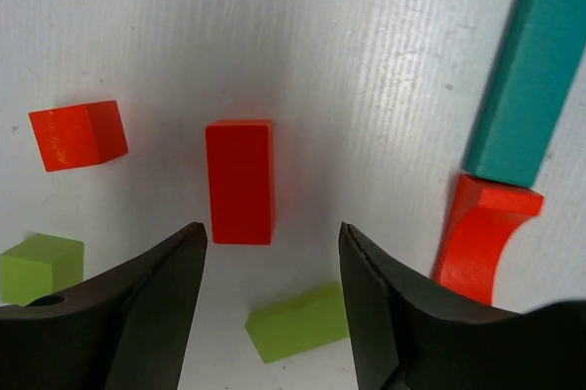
Suppose a caption reads 'the teal bar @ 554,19 appears on the right side of the red block @ 238,144'. Is the caption in error?
no
Looking through the back of a transparency of this image, is the red block @ 238,144 on the left or right of the teal bar?
right
